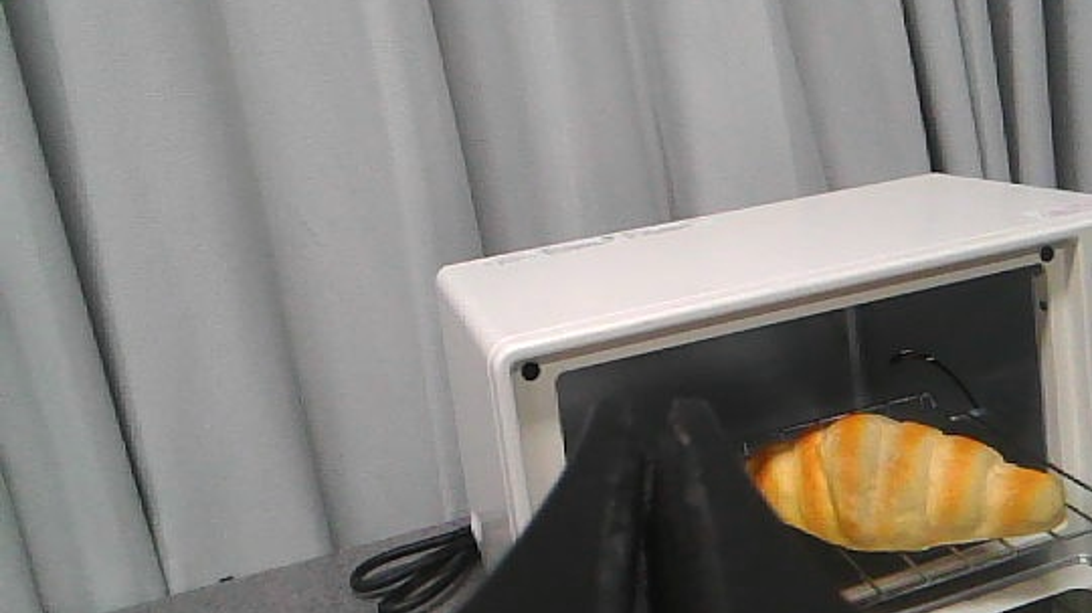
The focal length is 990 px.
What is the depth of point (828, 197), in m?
0.658
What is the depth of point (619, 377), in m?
0.544
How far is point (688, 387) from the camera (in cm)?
57.4
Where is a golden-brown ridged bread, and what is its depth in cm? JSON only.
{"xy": [870, 482], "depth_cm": 45.4}
